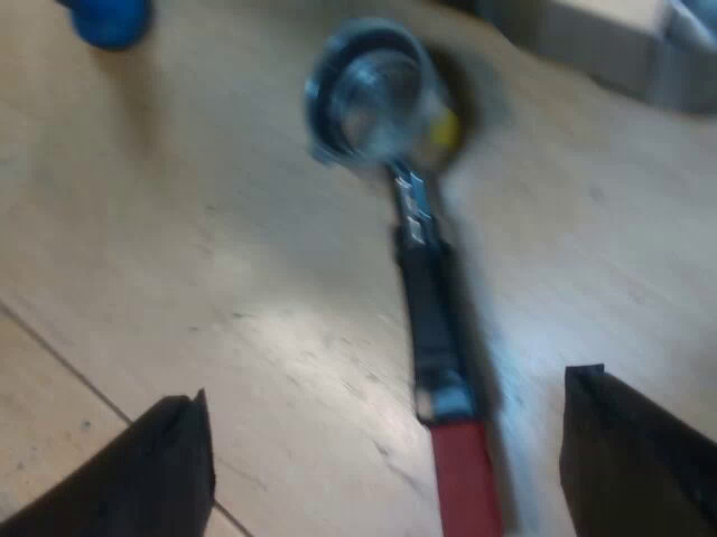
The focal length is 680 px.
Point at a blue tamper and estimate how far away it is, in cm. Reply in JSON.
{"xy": [110, 19], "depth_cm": 36.8}
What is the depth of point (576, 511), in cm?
11.0
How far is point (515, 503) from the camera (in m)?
0.279
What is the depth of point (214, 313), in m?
0.346
